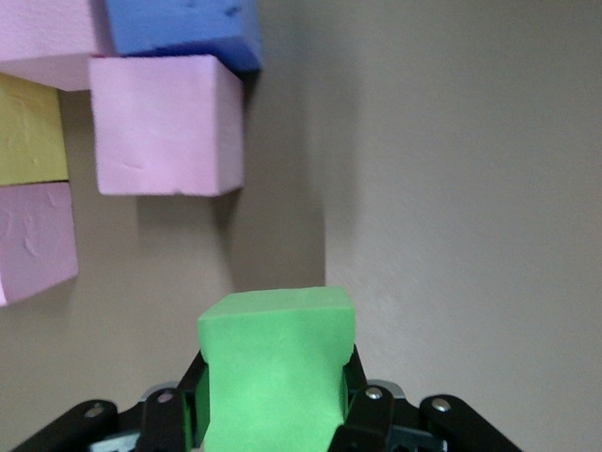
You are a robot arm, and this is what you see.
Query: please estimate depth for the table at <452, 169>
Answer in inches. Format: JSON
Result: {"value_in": 8.9}
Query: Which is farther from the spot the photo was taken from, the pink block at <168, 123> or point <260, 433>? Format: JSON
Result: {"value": "pink block at <168, 123>"}
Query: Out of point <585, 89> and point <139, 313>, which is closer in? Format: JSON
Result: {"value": "point <585, 89>"}
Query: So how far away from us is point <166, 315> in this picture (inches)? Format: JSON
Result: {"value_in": 9.9}
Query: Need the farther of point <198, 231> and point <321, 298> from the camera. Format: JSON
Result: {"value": "point <198, 231>"}
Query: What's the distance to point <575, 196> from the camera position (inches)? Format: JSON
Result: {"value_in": 8.8}
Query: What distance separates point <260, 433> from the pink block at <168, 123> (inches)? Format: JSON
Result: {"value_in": 5.5}
